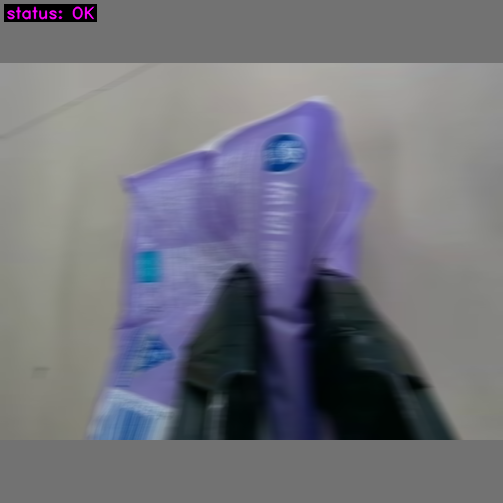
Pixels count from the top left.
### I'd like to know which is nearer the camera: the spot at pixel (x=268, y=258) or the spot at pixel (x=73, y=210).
spot at pixel (x=268, y=258)

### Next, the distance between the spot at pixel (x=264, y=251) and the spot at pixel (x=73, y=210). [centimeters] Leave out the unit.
19.2

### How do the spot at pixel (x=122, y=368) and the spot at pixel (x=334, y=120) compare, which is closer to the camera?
spot at pixel (x=334, y=120)

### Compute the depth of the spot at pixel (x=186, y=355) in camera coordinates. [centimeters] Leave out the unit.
6.1

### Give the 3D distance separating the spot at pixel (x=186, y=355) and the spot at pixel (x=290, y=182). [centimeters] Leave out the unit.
4.7

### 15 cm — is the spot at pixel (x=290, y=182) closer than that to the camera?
Yes.

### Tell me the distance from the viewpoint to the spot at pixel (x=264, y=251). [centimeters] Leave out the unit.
7.7

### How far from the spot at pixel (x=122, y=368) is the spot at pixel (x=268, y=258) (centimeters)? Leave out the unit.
6.9

